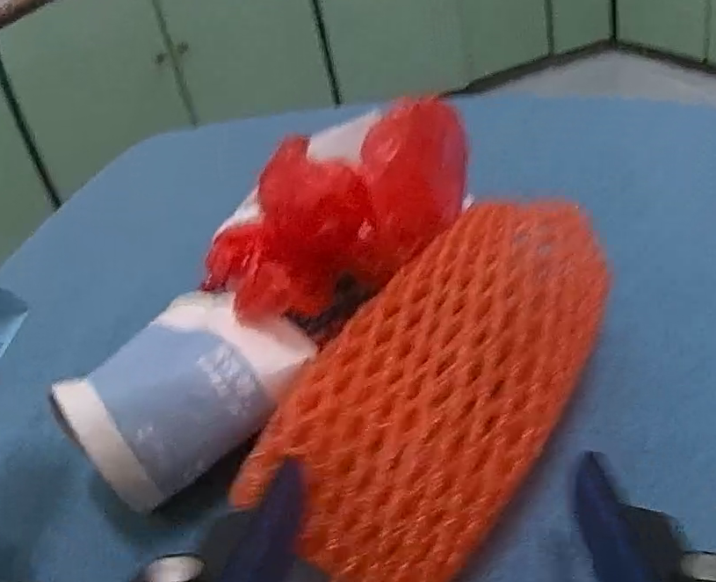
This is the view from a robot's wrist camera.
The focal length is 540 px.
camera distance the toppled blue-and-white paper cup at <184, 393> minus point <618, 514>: 64 mm
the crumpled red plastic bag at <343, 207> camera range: 161 mm
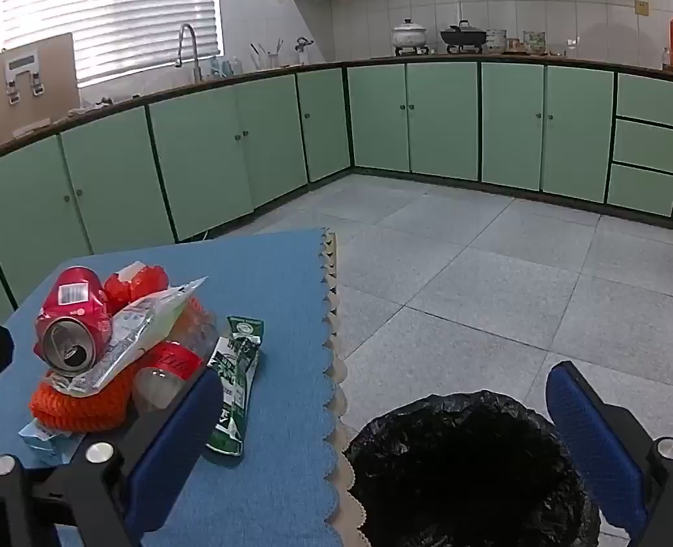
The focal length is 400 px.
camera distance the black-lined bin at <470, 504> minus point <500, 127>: -1350 mm
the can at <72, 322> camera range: 291 mm
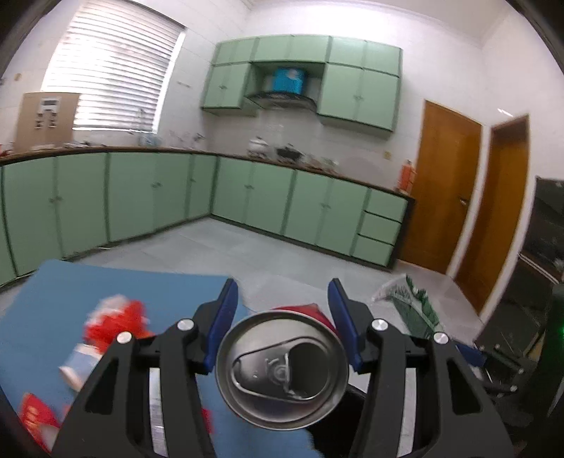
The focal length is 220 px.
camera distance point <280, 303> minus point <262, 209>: -1021 mm
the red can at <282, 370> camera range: 75 mm
